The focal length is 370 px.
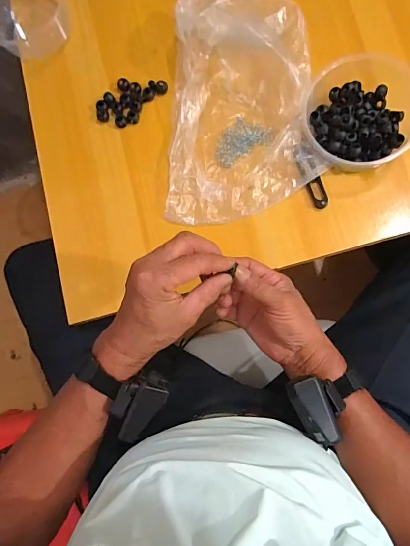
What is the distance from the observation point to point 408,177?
1.605 feet

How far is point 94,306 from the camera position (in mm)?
537

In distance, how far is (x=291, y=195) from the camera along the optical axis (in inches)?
19.99

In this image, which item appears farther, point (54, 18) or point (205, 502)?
point (54, 18)

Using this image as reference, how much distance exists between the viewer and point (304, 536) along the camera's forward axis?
0.250 meters

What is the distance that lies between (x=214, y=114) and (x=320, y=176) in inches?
6.99

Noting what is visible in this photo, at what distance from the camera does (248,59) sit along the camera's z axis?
20.96 inches

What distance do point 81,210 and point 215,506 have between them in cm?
43.9

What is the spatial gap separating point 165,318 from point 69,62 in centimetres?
48.8

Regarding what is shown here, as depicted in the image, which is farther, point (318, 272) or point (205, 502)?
point (318, 272)

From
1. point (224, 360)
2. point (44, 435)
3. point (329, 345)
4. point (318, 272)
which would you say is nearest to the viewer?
point (44, 435)

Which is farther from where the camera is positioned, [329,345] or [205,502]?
[329,345]

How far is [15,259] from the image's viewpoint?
63.8cm

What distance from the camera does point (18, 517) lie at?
1.088ft

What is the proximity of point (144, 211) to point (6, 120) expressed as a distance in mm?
698

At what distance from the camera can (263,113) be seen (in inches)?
21.43

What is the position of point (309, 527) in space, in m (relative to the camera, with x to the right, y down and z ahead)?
(0.079, 0.192, 0.259)

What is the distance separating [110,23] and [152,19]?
0.066 meters

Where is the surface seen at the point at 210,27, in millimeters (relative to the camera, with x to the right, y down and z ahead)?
(9, -315, 518)

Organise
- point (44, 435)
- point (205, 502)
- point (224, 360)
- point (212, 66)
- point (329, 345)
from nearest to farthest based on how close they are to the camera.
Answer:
point (205, 502) → point (44, 435) → point (329, 345) → point (212, 66) → point (224, 360)

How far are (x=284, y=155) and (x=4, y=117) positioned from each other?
0.825m

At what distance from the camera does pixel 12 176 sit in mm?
1196

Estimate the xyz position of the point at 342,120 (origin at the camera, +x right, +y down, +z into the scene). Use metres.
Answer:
(0.175, -0.190, 0.479)
